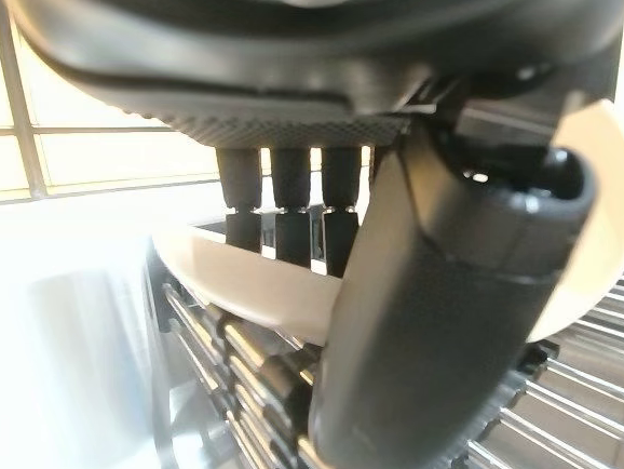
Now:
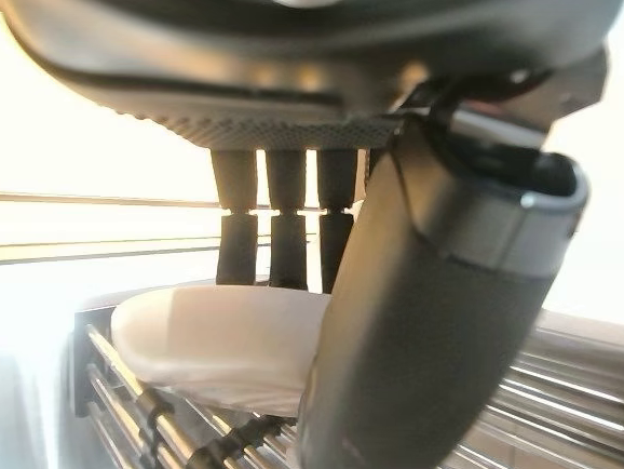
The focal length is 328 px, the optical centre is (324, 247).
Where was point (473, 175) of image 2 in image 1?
on the gripper
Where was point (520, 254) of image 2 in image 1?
moved
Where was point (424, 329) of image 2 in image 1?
on the gripper
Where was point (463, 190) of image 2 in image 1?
on the gripper
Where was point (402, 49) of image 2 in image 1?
on the gripper
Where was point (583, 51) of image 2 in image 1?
on the gripper
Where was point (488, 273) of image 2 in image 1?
on the gripper
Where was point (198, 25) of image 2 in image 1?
on the gripper
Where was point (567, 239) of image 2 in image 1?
on the gripper
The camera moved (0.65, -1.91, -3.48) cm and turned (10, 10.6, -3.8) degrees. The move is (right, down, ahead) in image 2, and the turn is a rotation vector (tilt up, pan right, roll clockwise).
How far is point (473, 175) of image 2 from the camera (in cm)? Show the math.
Match in image 1: it moves with the camera, so can't triangulate
Depth by eye ≈ 4.9 cm
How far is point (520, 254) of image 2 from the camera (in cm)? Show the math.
Match in image 1: it moved, so can't triangulate
Depth by eye ≈ 5.2 cm
